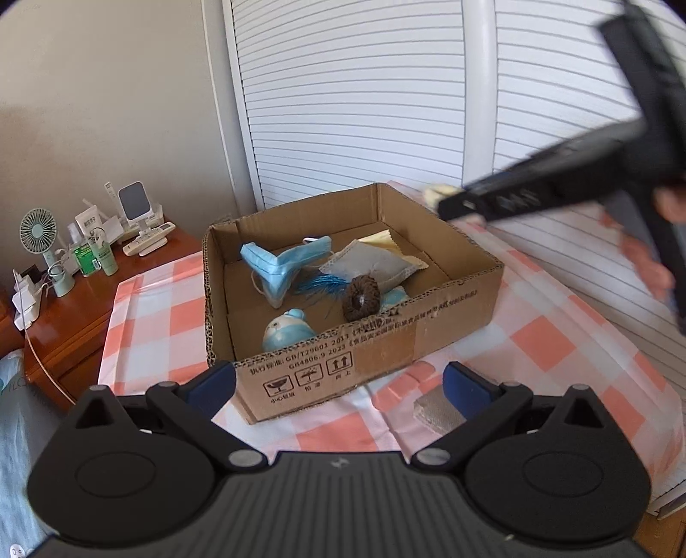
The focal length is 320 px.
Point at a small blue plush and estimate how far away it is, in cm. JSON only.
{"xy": [285, 331], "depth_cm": 24.3}
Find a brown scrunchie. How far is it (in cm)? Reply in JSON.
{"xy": [362, 298], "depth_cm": 30.5}
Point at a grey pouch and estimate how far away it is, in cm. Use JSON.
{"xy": [369, 264], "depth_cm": 32.6}
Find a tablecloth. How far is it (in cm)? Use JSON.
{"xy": [553, 344], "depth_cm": 26.4}
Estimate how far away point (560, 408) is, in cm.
6.7
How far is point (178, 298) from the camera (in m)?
0.39
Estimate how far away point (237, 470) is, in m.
0.05
